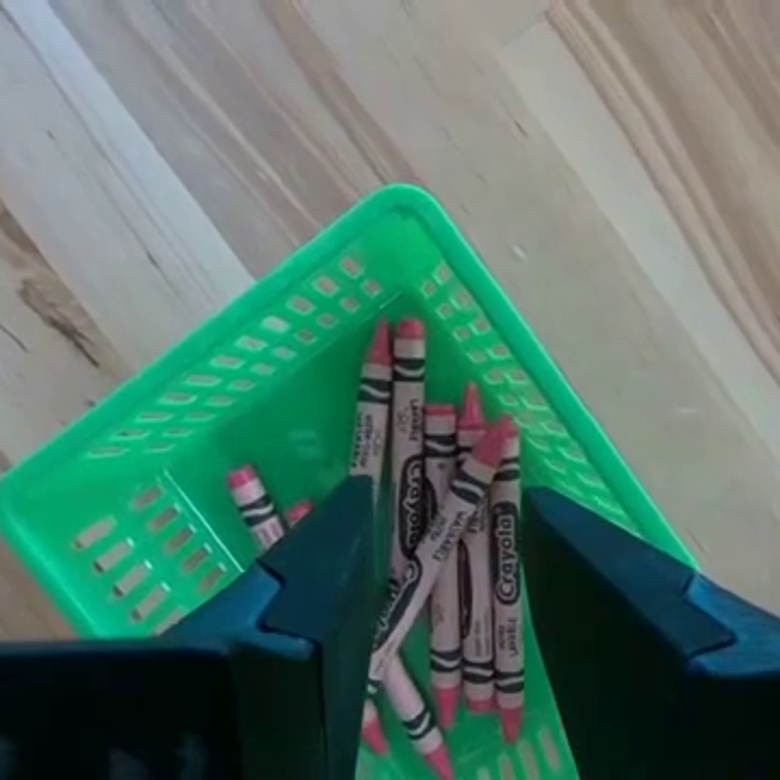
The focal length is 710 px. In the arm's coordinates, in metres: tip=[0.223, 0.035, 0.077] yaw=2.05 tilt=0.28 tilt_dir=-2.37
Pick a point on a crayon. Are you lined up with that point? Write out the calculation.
Crayon: at (440, 419)
Spot straight below the gripper: (464, 434)
Offset right in the image ≈ -0.007 m
Offset up in the image ≈ 0.005 m
Image right, in the arm's axes = (cos(yaw), sin(yaw)) = (cos(2.05), sin(2.05)) = (-0.461, 0.887)
Image up, in the arm's axes = (-sin(yaw), cos(yaw)) = (-0.887, -0.461)
Move = offset right · image right + offset up · image up = -0.007 · (-0.461, 0.887) + 0.005 · (-0.887, -0.461) = (-0.001, -0.009) m
Target = tip + move = (0.223, 0.035) + (-0.001, -0.009) = (0.222, 0.026) m
Distance to move = √((-0.001)² + (-0.009)²) = 0.009 m
Lined up (within 0.02 m)? 0.009 < 0.02, so yes
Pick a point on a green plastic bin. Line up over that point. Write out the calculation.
Green plastic bin: at (118, 521)
Spot straight below the gripper: (464, 434)
Offset right in the image ≈ -0.084 m
Offset up in the image ≈ -0.019 m
Image right, in the arm's axes = (cos(yaw), sin(yaw)) = (cos(2.05), sin(2.05)) = (-0.461, 0.887)
Image up, in the arm's axes = (-sin(yaw), cos(yaw)) = (-0.887, -0.461)
Move = offset right · image right + offset up · image up = -0.084 · (-0.461, 0.887) + (-0.019) · (-0.887, -0.461) = (0.056, -0.066) m
Target = tip + move = (0.223, 0.035) + (0.056, -0.066) = (0.279, -0.031) m
Distance to move = √(0.056² + (-0.066)²) = 0.087 m
Lined up already (within 0.02 m)? 0.087 ≥ 0.02, so no
